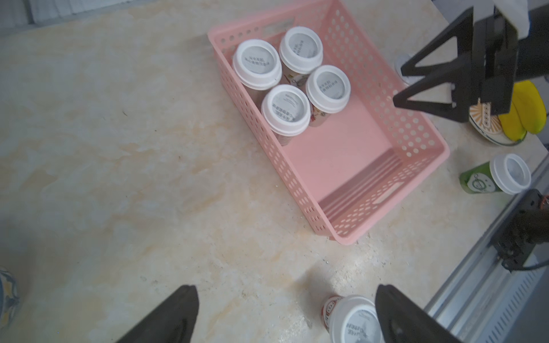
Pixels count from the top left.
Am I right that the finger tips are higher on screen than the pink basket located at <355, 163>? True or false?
False.

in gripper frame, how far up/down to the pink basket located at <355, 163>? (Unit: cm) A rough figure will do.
It's 5 centimeters down.

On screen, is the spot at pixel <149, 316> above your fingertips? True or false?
False.

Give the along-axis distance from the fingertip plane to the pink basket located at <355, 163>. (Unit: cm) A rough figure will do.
Something like 27 centimeters.

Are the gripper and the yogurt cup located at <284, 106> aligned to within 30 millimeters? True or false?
false

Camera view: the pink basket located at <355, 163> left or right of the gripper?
Right for the pink basket located at <355, 163>.

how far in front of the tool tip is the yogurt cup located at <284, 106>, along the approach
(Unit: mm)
233 millimeters forward.

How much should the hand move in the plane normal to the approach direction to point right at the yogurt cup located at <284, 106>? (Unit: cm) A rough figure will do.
Move 1 centimeter right and 5 centimeters up.

